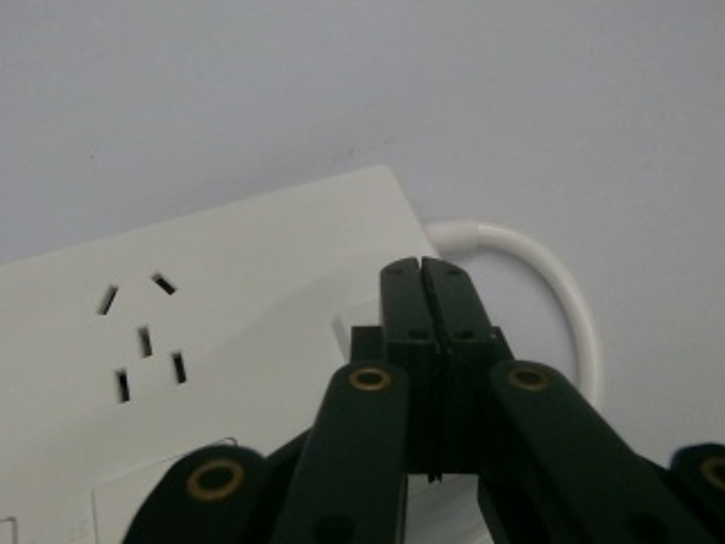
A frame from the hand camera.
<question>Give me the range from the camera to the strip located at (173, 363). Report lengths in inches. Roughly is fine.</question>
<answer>5</answer>
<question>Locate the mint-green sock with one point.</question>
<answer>not found</answer>
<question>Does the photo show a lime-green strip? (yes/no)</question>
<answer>no</answer>
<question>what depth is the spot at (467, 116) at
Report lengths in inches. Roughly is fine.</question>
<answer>8</answer>
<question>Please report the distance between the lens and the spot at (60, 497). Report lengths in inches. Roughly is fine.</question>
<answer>4</answer>
